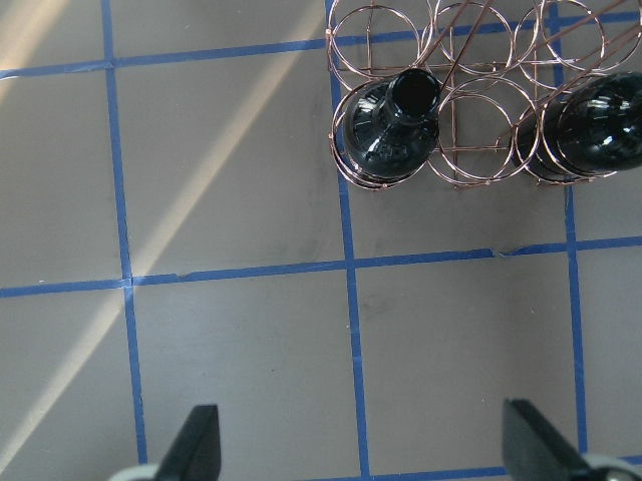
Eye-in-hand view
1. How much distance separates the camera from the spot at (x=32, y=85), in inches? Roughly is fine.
~20 inches
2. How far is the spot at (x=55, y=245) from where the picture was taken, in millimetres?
~506 millimetres
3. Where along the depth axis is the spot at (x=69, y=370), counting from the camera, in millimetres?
~510 millimetres
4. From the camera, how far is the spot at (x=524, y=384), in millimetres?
~497 millimetres
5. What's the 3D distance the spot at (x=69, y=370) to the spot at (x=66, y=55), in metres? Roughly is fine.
~0.34 metres
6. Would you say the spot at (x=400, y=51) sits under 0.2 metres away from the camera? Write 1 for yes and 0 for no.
0
